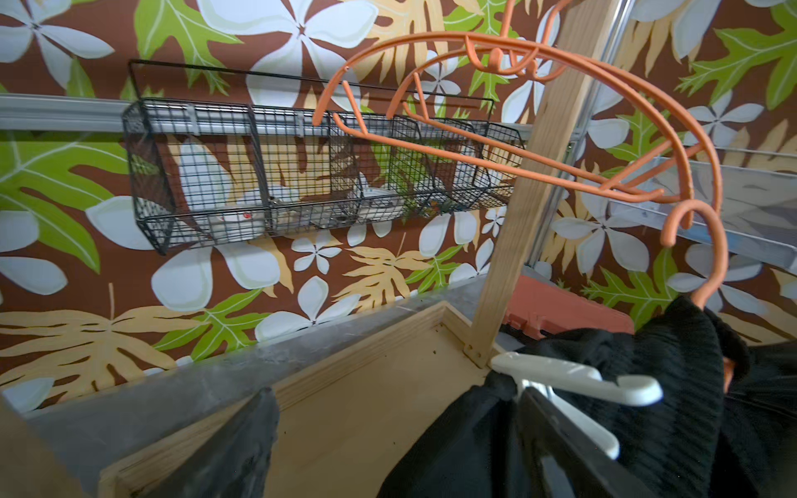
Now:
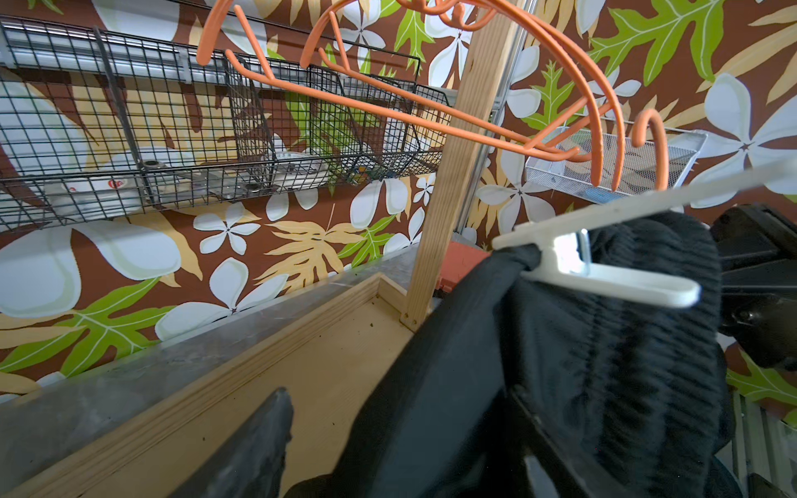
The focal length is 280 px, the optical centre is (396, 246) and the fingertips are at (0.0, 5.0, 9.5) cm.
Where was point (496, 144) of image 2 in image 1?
[568, 185]
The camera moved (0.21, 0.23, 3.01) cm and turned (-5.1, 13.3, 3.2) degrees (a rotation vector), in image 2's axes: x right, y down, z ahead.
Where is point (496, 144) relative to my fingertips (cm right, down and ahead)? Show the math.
Match in image 1: (568, 185)
Lens distortion: small, but non-square pixels can throw off triangulation
Estimated depth ≈ 25.5 cm
Right of the camera ≈ 9.1 cm
Down from the camera ≈ -8.8 cm
From the fingertips = (right, down, depth) − fingertips = (9.1, -8.8, 25.5) − (0.0, 5.0, 9.5) = (9.1, -13.8, 16.0) cm
Would closing now pinch that exact spot? no
